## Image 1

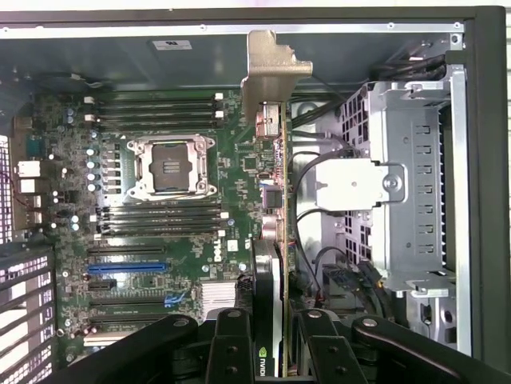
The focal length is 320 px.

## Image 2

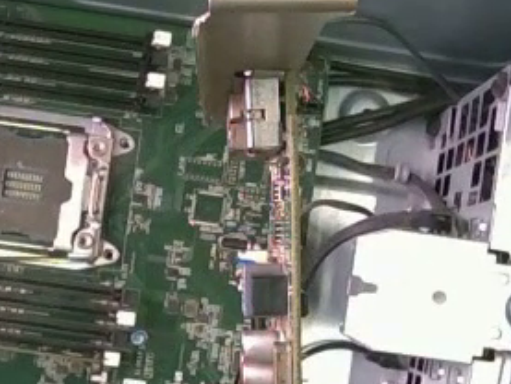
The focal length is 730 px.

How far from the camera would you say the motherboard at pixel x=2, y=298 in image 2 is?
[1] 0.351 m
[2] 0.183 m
[1] 0.351 m
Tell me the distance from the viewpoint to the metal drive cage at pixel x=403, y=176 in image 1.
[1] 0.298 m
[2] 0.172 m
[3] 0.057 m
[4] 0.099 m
[1] 0.298 m
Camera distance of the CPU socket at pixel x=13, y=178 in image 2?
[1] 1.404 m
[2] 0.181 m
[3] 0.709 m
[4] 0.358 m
[4] 0.358 m
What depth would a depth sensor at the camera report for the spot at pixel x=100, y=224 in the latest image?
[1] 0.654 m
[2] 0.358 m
[2] 0.358 m
